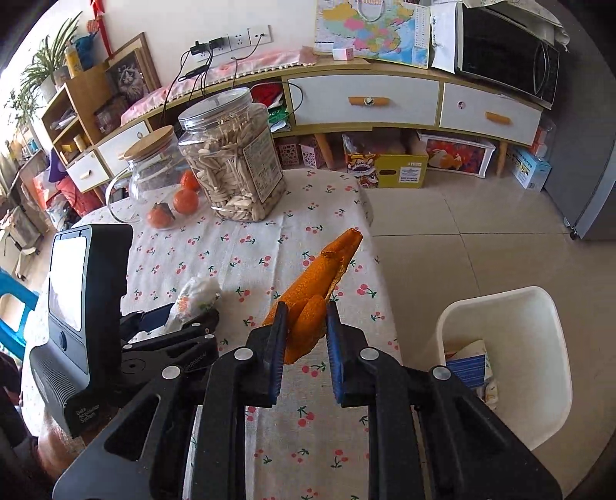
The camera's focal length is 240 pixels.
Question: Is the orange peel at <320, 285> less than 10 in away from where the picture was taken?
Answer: Yes

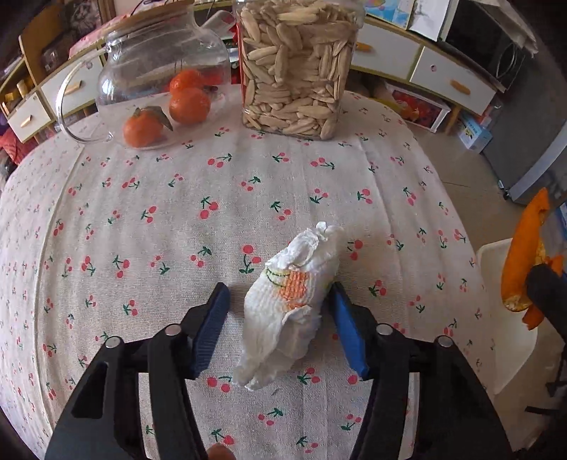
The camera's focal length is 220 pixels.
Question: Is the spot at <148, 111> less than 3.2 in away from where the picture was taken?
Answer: No

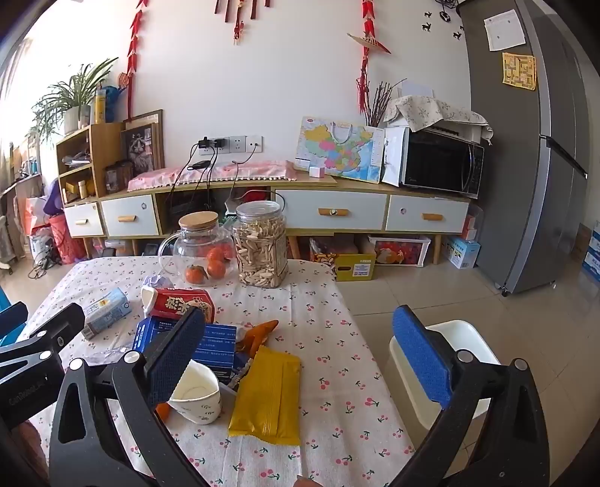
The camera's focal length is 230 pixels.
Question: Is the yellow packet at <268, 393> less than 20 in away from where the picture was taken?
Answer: Yes

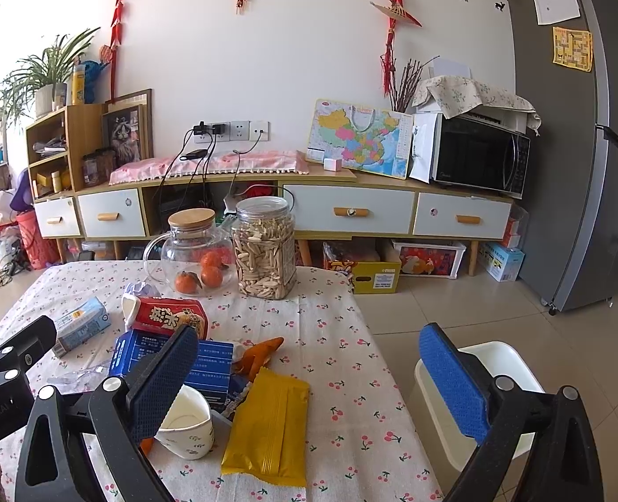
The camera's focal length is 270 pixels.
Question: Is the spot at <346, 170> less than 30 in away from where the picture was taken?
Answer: No

